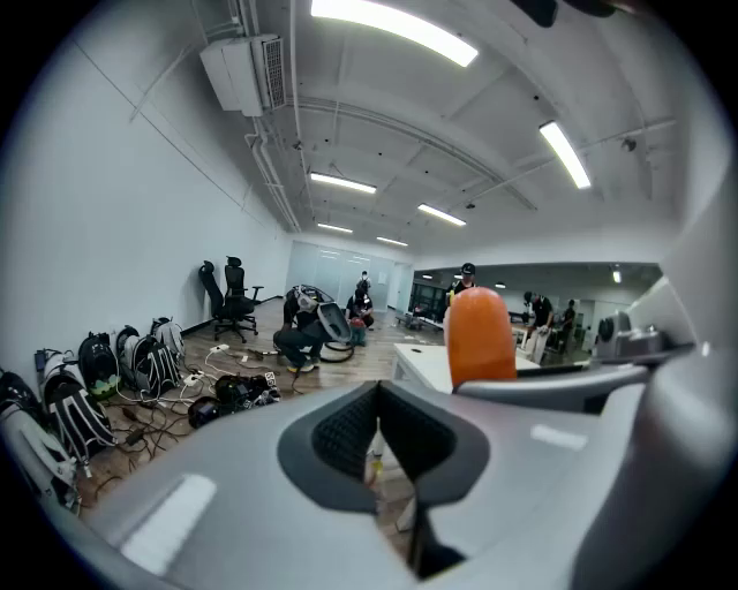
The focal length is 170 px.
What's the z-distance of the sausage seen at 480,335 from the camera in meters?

0.10 m

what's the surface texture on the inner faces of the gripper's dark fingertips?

They have a fine, bumpy textured grip pattern.

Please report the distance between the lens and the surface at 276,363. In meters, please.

1.82 m

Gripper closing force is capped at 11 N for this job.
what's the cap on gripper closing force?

11 N

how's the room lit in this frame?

bright white ceiling strip lights

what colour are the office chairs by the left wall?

black

